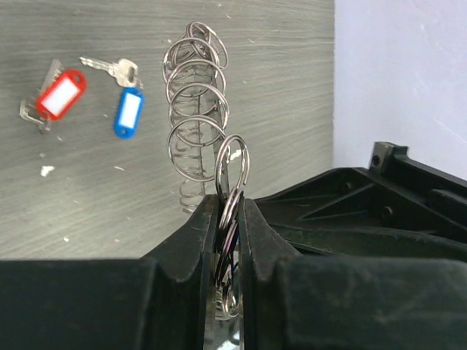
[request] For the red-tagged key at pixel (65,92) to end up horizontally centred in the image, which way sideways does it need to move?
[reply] right
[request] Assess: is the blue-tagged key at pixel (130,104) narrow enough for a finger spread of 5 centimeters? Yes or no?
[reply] yes
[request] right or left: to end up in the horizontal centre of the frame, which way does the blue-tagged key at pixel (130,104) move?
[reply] right
